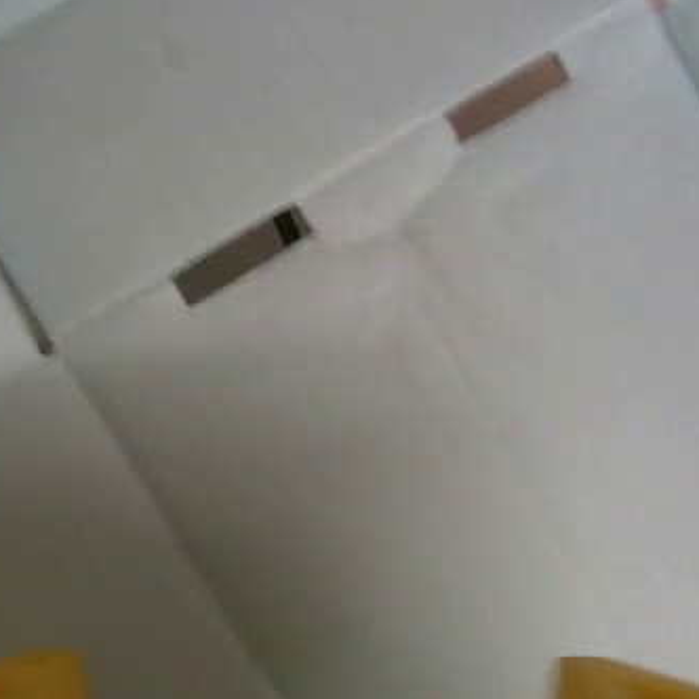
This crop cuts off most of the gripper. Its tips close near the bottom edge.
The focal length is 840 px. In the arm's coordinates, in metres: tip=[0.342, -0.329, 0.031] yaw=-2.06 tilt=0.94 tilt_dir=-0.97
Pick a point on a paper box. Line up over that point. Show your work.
Paper box: at (329, 544)
Spot straight below the gripper: (224, 692)
Gap right in the picture ≈ 0.014 m
Gap up in the picture ≈ 0.021 m
Picture right, in the arm's axes = (cos(yaw), sin(yaw)) = (cos(-2.06), sin(-2.06)) = (-0.470, -0.883)
Picture up, in the arm's axes = (-sin(yaw), cos(yaw)) = (0.883, -0.470)
Move = gap right × picture right + gap up × picture up = 0.014 × (-0.470, -0.883) + 0.021 × (0.883, -0.470) = (0.012, -0.022) m
Goal = tip + move = (0.342, -0.329) + (0.012, -0.022) = (0.354, -0.351) m
Distance to move = √(0.012² + (-0.022)²) = 0.025 m
Lined up to begin with (within 0.02 m)? 0.025 ≥ 0.02, so no
